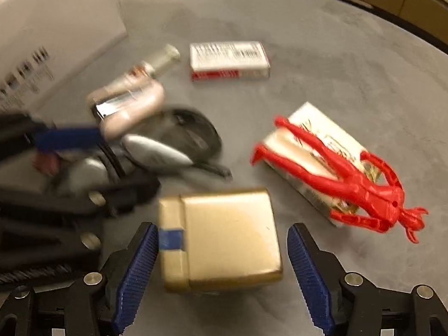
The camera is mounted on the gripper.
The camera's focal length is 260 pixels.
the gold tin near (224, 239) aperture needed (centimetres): 5.3
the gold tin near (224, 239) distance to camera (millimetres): 111
